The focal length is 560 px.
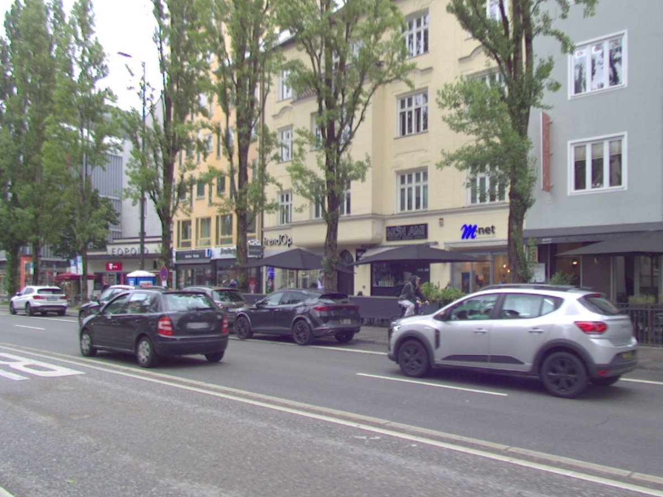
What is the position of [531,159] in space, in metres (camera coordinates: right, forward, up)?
(6.03, 16.52, 2.61)

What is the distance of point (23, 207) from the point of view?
47.4 metres

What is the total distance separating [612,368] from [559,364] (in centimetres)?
71

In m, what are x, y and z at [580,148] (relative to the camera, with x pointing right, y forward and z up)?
(9.81, 21.47, 3.82)

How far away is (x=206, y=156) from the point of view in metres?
34.0

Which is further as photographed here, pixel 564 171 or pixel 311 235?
pixel 311 235

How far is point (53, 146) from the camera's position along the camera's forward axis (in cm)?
3826

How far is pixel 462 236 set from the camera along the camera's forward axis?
24.7 meters

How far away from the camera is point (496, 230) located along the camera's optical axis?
23.6 metres

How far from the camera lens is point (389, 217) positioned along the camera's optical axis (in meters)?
27.4

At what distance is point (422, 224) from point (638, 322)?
19.5 metres

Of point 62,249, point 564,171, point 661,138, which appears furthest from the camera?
point 62,249

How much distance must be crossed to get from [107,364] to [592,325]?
8737 mm

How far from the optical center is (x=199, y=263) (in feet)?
130

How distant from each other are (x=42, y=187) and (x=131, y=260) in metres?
9.63

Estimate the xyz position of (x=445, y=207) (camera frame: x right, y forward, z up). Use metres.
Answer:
(5.30, 25.42, 1.83)

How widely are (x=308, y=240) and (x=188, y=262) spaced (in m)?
13.8

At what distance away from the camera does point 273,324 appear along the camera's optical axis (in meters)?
15.6

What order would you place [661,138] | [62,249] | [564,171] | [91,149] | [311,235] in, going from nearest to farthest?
[661,138]
[564,171]
[311,235]
[91,149]
[62,249]

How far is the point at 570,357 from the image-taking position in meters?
7.41

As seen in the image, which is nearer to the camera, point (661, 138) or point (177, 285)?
point (661, 138)

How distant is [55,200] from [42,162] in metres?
5.31

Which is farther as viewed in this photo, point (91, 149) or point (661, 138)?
point (91, 149)
